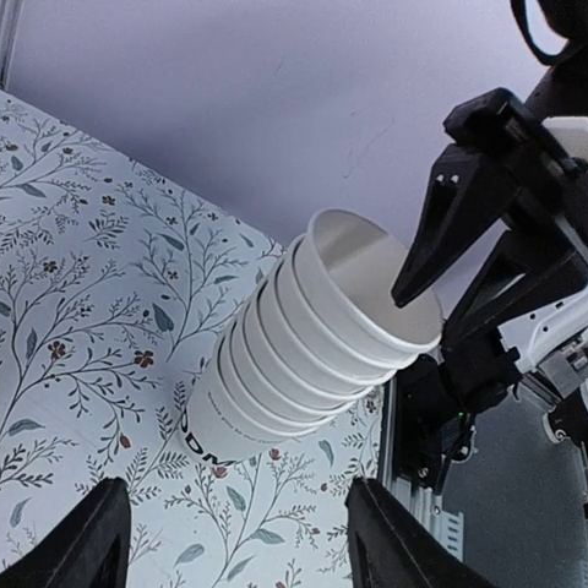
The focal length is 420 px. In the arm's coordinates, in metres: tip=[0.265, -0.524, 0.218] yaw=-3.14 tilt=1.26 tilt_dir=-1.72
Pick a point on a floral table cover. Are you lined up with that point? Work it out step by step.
Floral table cover: at (112, 275)
Going straight down, the gripper lands at: (104, 565)
Gap right in the picture ≈ -0.041 m
Gap up in the picture ≈ 0.259 m
Picture right, in the arm's axes = (cos(yaw), sin(yaw)) = (cos(-3.14), sin(-3.14)) = (-1.000, -0.002)
Picture up, in the arm's axes = (-sin(yaw), cos(yaw)) = (0.002, -1.000)
Move = gap right × picture right + gap up × picture up = -0.041 × (-1.000, -0.002) + 0.259 × (0.002, -1.000) = (0.042, -0.259) m
New position = tip + move = (0.265, -0.524) + (0.042, -0.259) = (0.307, -0.783) m
Distance to move = √(0.042² + (-0.259)²) = 0.262 m
Lined up (within 0.02 m)? 0.262 ≥ 0.02, so no
